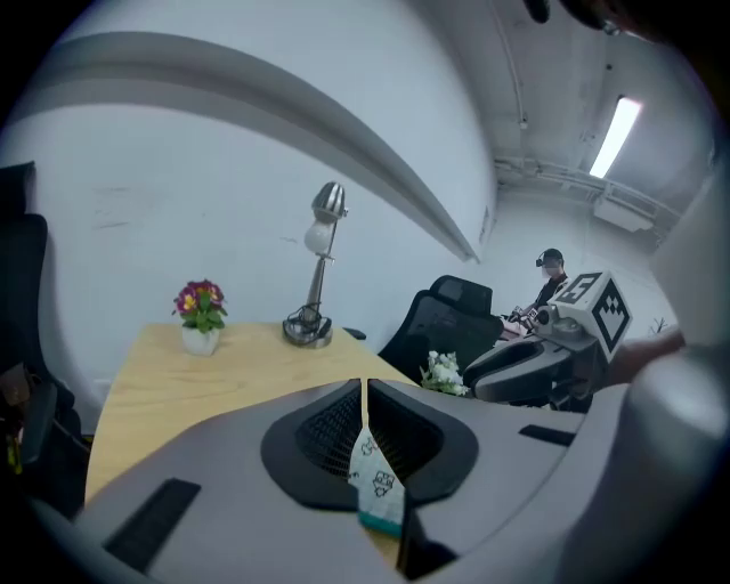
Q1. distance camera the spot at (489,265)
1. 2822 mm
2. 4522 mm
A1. 1.

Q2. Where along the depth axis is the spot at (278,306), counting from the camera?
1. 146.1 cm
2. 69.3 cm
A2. 2.

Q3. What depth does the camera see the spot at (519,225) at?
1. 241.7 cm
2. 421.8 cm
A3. 1.

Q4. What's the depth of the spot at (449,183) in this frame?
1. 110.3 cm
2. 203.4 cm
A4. 1.

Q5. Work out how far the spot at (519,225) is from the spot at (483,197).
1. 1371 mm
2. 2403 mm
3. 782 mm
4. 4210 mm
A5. 1.

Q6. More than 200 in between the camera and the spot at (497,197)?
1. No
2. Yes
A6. 1.

